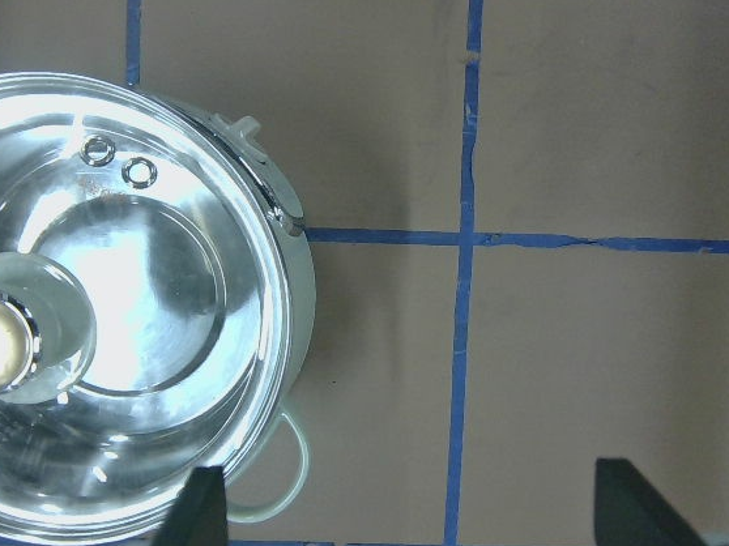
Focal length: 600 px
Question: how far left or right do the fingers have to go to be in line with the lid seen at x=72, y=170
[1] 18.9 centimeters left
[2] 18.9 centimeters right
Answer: 1

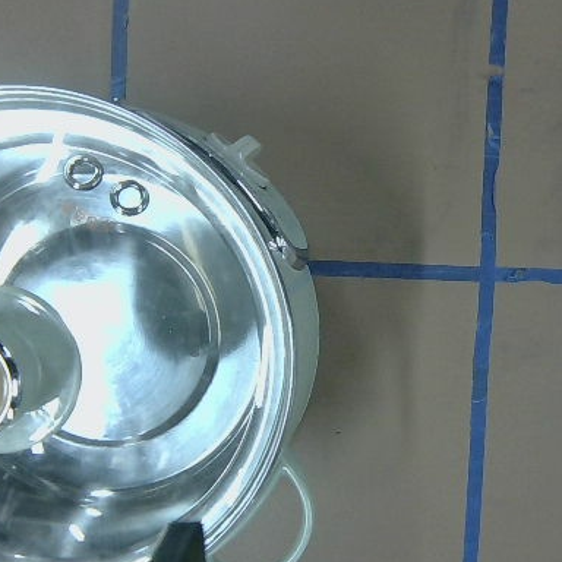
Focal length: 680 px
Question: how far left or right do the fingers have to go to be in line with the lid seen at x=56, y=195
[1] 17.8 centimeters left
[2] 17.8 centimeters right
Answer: 1

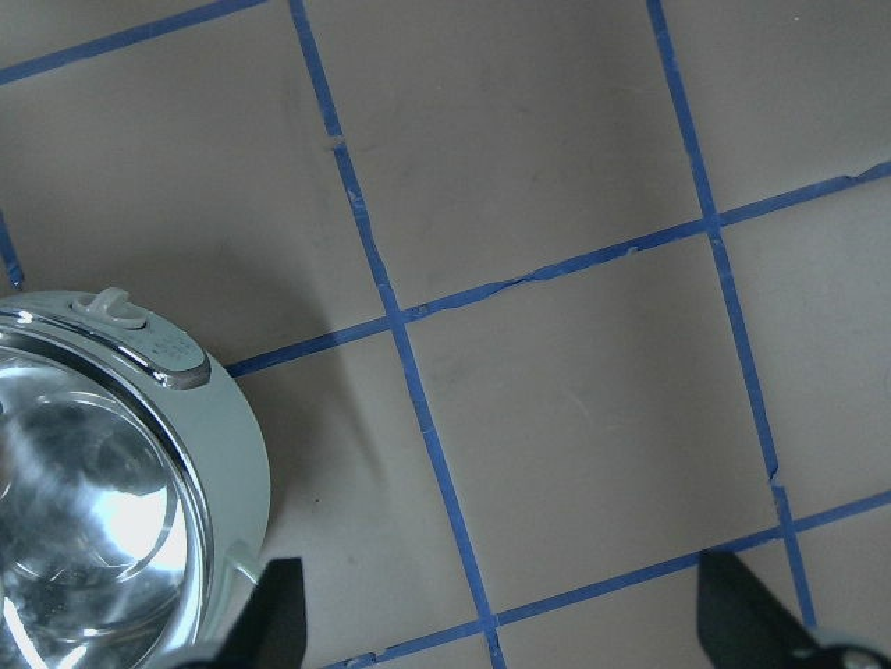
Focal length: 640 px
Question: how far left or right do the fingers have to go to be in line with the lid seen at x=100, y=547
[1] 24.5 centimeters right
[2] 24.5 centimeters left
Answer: 2

